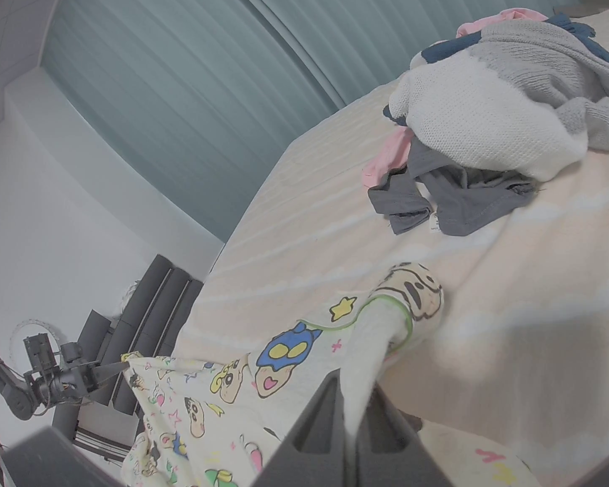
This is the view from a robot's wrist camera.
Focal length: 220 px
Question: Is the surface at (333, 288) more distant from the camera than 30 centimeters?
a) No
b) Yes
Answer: a)

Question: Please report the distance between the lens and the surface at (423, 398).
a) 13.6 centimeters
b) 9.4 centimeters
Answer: b)

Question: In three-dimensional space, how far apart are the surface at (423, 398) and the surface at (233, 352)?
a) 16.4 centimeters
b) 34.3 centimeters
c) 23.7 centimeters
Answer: c)

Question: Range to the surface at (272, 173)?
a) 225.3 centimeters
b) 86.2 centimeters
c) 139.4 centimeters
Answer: b)

